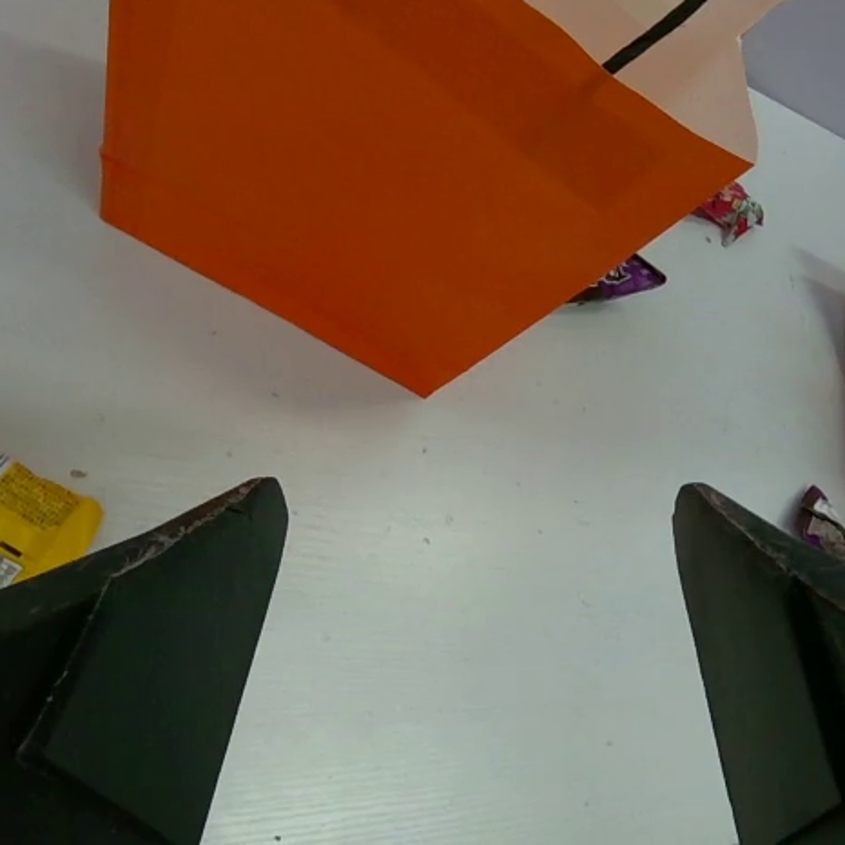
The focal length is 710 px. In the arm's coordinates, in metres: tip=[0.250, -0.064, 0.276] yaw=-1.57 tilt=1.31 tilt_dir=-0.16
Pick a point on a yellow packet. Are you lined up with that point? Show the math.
Yellow packet: pixel (9, 526)
Going straight down, the gripper lands at: (221, 612)
Offset right in the image ≈ -0.097 m
Offset up in the image ≈ 0.028 m
Image right, in the arm's axes = (cos(yaw), sin(yaw)) = (cos(-1.57), sin(-1.57)) = (0.001, -1.000)
Image up, in the arm's axes = (-sin(yaw), cos(yaw)) = (1.000, 0.001)
Move = offset right × image right + offset up × image up = -0.097 × (0.001, -1.000) + 0.028 × (1.000, 0.001) = (0.028, 0.097) m
Goal = tip + move = (0.250, -0.064) + (0.028, 0.097) = (0.278, 0.033) m
Distance to move = √(0.028² + 0.097²) = 0.101 m
Lined up (within 0.02 m)? 0.101 ≥ 0.02, so no
